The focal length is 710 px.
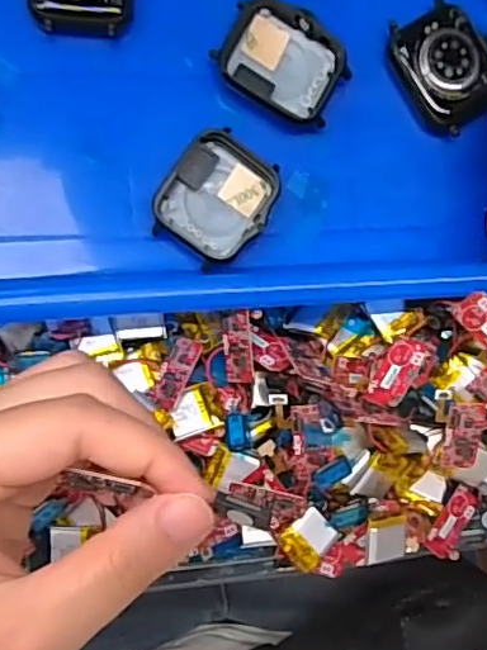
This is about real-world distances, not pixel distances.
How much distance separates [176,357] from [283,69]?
0.118 meters

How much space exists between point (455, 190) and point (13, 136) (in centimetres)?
17.0

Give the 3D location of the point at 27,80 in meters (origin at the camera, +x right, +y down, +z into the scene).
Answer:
(-0.077, -0.085, 0.285)

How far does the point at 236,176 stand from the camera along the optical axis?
286 millimetres

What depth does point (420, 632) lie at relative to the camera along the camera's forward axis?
0.378 meters

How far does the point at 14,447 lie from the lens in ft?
0.551

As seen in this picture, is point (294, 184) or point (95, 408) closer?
point (95, 408)

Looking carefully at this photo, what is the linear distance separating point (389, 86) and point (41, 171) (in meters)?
0.139

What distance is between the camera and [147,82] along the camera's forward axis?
29.1cm

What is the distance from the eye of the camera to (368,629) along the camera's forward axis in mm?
380

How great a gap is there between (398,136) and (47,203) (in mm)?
139

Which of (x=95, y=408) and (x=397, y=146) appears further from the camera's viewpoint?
(x=397, y=146)

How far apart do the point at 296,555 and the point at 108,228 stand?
0.142 meters

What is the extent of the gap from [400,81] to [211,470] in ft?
0.563

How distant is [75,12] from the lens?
28.3 centimetres

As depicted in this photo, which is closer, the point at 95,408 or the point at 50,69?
the point at 95,408

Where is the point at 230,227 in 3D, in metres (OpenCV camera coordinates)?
(-0.004, -0.035, 0.281)

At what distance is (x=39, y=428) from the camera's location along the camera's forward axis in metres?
0.171

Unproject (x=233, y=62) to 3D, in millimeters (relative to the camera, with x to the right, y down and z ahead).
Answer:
(-2, -95, 290)

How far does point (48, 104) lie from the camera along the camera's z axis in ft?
0.936

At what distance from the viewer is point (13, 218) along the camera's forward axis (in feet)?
0.904
